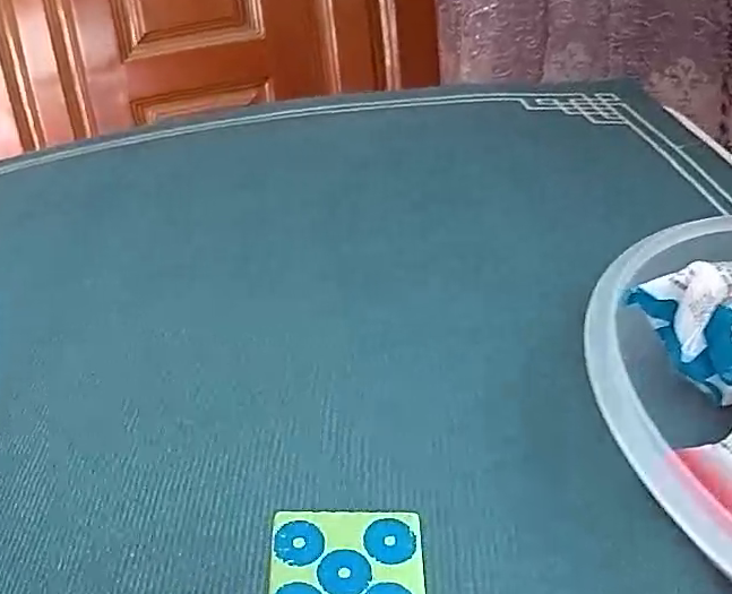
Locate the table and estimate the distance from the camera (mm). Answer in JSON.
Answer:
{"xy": [225, 328], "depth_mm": 292}

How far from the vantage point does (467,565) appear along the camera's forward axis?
182 mm

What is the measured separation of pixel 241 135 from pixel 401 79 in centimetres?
47.2

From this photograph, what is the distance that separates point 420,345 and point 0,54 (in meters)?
0.85

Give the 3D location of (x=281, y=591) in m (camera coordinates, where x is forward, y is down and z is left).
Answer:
(0.114, 0.052, 0.015)

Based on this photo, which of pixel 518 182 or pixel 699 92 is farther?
pixel 699 92

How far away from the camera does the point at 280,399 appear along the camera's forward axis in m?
0.25

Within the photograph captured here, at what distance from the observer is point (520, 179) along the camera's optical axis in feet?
1.31

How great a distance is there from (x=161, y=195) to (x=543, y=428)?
0.29 metres

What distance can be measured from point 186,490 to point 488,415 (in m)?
0.10

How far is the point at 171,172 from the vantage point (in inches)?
17.97

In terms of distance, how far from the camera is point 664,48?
1.741 ft

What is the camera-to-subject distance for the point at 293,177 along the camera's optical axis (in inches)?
16.68

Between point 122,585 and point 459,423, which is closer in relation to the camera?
point 122,585

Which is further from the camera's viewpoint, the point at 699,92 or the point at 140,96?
the point at 140,96

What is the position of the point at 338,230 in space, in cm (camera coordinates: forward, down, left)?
(35.8, -3.5, 1.4)

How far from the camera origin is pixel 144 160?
19.12 inches

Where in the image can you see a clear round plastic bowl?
[610,372]

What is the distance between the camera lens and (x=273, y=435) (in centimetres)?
23.4
